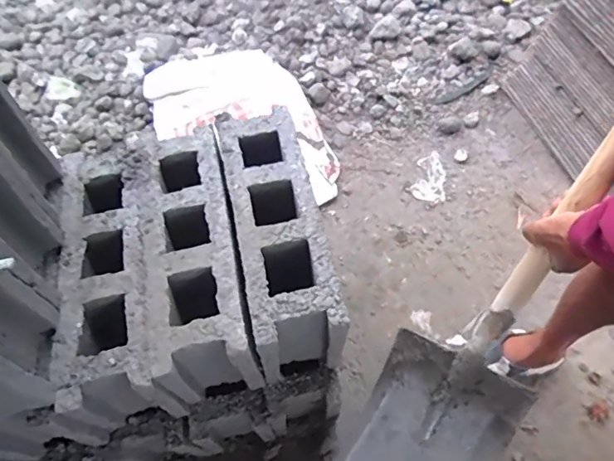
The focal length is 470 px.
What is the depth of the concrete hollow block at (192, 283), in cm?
74.2
